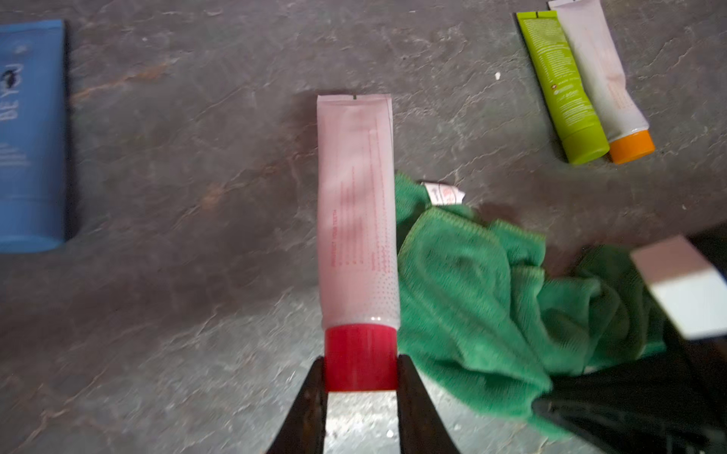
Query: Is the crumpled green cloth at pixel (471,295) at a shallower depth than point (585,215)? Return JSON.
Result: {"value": true}
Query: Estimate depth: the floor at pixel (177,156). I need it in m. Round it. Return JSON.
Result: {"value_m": 0.18}
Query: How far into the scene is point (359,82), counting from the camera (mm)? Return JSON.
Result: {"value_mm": 218}
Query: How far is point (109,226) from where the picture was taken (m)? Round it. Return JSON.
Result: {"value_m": 0.17}
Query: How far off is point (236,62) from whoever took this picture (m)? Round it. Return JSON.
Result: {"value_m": 0.20}
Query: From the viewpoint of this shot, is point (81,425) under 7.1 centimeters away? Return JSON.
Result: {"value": false}
